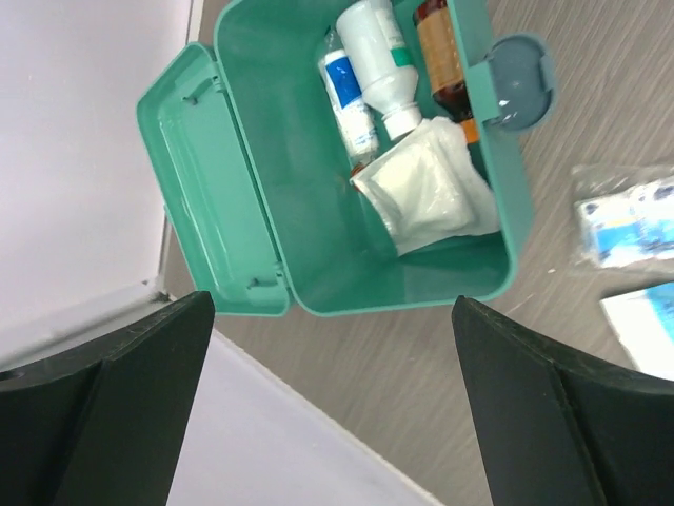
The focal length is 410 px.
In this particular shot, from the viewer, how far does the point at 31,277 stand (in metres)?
0.46

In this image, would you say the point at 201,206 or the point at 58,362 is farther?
the point at 201,206

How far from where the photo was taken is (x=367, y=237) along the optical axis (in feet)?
1.27

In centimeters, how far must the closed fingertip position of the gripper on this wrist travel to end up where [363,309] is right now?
13.0

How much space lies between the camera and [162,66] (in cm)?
45.2

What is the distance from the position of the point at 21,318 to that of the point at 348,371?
383 millimetres

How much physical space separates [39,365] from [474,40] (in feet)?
0.79

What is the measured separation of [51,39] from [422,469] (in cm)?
55.2

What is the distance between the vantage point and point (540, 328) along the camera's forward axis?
1.121ft

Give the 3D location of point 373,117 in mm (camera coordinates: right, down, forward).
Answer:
(30, -113, 341)

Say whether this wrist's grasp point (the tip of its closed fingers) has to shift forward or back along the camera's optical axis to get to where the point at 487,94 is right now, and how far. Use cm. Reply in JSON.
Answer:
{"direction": "forward", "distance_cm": 5.0}

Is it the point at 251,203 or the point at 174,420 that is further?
the point at 251,203

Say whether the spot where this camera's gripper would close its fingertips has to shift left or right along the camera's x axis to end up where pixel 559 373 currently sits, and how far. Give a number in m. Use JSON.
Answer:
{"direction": "right", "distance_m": 0.046}

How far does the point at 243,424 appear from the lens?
1.668 feet

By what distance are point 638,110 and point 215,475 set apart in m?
0.50

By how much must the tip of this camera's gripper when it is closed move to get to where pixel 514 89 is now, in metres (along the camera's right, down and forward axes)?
(0.093, -0.102, 0.060)

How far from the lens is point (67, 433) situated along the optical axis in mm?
69

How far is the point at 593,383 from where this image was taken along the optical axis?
0.232ft

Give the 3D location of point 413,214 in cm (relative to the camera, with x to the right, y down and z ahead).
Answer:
(5.8, -3.1, 31.7)

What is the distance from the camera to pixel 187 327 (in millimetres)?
125

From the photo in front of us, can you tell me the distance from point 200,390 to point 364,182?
36.0 centimetres

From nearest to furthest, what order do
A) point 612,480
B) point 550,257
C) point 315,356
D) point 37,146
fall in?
point 612,480, point 550,257, point 37,146, point 315,356

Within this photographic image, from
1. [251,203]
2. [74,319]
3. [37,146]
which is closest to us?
[251,203]

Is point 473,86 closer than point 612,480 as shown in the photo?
No

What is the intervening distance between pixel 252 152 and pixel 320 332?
0.24 meters

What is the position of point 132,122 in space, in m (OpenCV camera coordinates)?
(-0.229, -0.148, 0.458)

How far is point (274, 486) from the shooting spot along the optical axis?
1.501 ft
